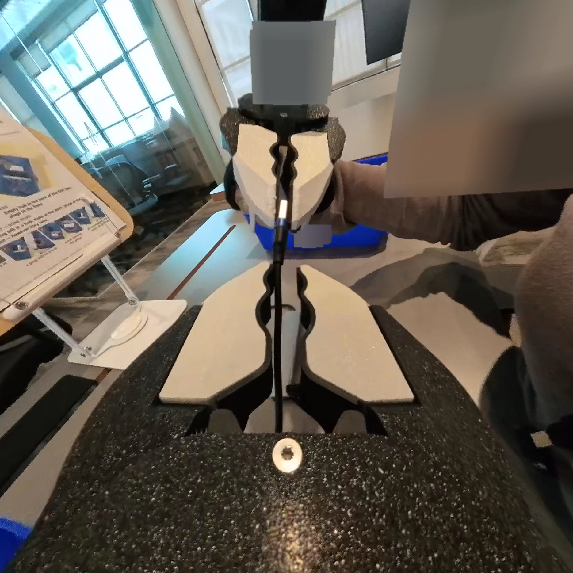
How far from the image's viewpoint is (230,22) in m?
3.248

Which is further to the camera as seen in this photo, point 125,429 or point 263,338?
point 263,338

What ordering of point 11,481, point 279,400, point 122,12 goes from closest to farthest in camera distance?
point 279,400, point 11,481, point 122,12

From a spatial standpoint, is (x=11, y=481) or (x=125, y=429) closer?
(x=125, y=429)

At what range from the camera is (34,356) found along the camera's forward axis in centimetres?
106.8

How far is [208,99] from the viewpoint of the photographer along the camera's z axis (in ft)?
12.203

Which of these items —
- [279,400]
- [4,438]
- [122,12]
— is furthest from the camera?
[122,12]

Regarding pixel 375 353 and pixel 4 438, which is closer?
pixel 375 353

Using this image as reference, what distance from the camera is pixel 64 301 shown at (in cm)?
262.7

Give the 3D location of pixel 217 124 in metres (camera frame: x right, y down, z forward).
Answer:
(-1.083, -2.568, 3.903)

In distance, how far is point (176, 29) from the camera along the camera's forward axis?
323.1cm

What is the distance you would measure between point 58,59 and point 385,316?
6.552m

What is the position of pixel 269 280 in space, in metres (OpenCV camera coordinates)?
(-0.008, -0.003, 0.117)

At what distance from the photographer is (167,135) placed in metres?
3.698

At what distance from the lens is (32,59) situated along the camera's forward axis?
4079 mm

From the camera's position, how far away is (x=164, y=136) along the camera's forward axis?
3696mm

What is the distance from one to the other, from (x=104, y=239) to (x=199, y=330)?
1.672 ft

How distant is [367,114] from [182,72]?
12.108ft

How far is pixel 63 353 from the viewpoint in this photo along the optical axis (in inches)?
73.51

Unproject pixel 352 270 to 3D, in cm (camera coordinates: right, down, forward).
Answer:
(11.9, -2.8, 44.1)

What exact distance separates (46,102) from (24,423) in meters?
6.775

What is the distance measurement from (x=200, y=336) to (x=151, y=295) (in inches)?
23.82

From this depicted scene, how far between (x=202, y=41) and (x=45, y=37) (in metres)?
2.636
